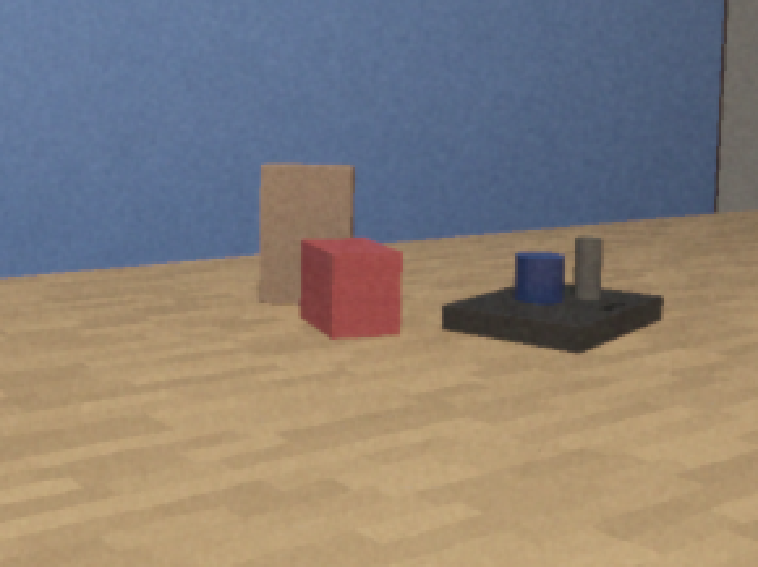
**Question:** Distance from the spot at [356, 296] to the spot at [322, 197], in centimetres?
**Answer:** 9.4 centimetres

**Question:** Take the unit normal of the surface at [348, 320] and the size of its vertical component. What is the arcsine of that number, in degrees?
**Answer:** 0°

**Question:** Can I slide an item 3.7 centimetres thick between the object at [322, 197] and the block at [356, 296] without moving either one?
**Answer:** no

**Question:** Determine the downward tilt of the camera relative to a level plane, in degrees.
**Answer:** 10°

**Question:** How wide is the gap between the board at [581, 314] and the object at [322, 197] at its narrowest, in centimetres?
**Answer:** 7.3 centimetres

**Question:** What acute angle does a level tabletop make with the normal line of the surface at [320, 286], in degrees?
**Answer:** 0°

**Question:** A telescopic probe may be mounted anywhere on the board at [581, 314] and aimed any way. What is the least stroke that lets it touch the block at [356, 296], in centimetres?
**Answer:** 2.7 centimetres

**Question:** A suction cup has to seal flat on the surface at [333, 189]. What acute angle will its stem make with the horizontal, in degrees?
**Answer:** 0°

